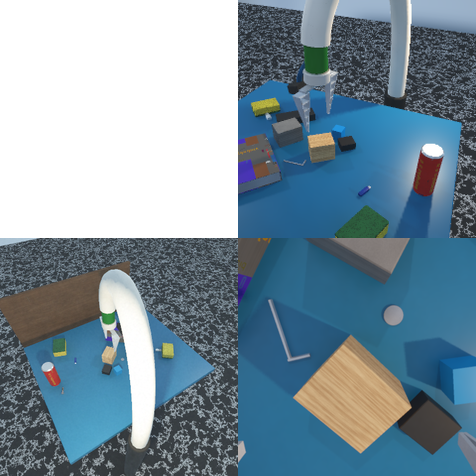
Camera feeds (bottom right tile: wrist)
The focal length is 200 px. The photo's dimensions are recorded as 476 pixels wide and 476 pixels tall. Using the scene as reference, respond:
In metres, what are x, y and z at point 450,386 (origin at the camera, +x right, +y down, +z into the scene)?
(0.083, 0.026, 0.168)

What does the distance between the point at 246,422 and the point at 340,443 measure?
4.07 inches

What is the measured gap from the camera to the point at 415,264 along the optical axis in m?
0.17

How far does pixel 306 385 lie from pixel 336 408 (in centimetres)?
2.8

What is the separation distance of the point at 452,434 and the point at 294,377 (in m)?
0.16

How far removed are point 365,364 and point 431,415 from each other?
0.09m

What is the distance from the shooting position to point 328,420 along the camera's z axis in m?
0.15

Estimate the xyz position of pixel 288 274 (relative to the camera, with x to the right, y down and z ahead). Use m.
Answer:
(-0.061, -0.074, 0.181)

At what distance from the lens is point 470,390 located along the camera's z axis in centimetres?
16.2

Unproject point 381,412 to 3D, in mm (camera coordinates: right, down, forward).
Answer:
(19, 42, 145)

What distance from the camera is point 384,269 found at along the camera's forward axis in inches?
4.92

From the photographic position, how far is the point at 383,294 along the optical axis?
17.9 centimetres

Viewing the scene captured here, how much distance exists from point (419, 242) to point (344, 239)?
0.08 m

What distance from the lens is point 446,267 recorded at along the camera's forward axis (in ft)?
0.56

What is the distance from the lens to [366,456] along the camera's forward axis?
220 mm

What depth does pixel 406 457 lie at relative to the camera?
218mm

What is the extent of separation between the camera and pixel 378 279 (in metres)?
0.17
